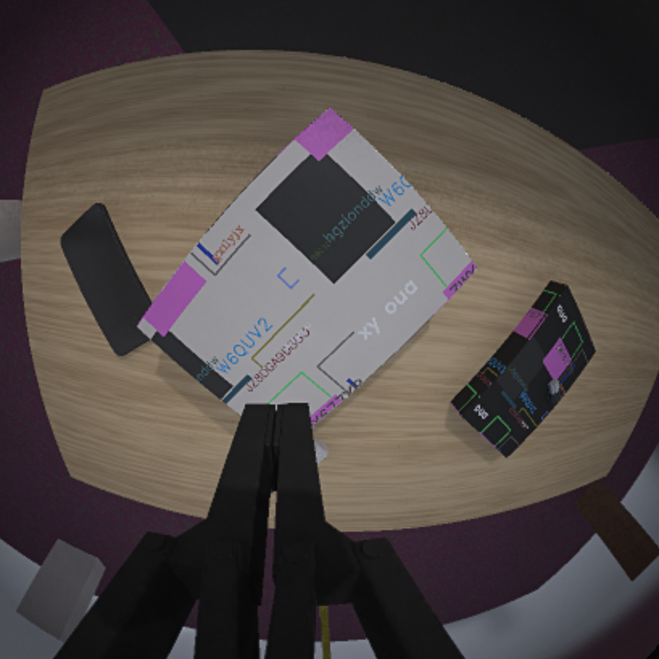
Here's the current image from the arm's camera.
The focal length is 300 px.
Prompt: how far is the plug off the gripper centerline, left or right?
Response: 12 inches right

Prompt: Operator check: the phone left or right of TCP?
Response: left

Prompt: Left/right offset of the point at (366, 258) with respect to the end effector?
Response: 2 inches right

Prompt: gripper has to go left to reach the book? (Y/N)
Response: N

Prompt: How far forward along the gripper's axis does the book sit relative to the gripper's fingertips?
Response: 5 inches

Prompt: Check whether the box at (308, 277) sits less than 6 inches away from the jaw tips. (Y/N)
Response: Y

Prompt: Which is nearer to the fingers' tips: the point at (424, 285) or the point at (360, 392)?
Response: the point at (424, 285)

